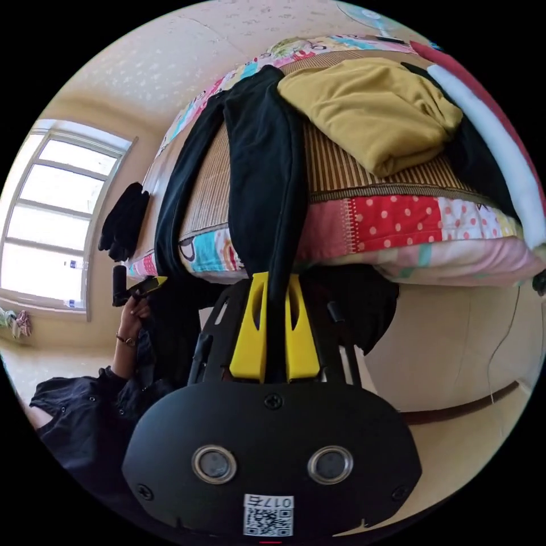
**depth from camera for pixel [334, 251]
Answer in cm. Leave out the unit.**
19.1

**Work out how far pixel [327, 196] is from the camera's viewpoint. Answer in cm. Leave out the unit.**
18.2

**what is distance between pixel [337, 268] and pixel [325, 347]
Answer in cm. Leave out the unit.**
16.1

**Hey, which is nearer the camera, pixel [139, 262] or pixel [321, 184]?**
pixel [321, 184]

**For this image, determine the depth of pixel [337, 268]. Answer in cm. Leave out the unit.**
20.8

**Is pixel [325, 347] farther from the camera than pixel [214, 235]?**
no

